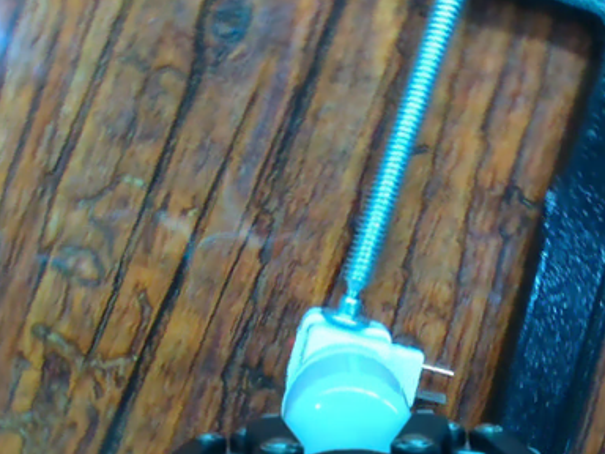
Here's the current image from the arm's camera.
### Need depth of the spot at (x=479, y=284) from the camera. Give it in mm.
359 mm

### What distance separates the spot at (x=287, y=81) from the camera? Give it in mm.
360 mm

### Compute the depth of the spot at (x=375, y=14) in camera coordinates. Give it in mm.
357 mm

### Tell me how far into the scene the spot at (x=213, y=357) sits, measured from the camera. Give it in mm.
364 mm

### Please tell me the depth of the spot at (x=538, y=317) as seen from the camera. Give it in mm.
344 mm

